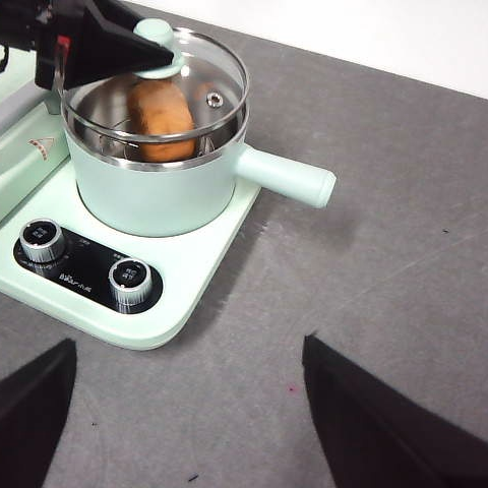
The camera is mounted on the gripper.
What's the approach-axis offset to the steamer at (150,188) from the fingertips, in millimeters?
242 mm.
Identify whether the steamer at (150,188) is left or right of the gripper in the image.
Left.
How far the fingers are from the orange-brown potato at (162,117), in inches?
10.7 in.
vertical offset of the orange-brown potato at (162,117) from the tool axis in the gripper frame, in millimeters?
Up by 33 mm.
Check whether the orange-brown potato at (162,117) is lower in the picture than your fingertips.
No.
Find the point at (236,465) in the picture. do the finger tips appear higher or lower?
Higher.
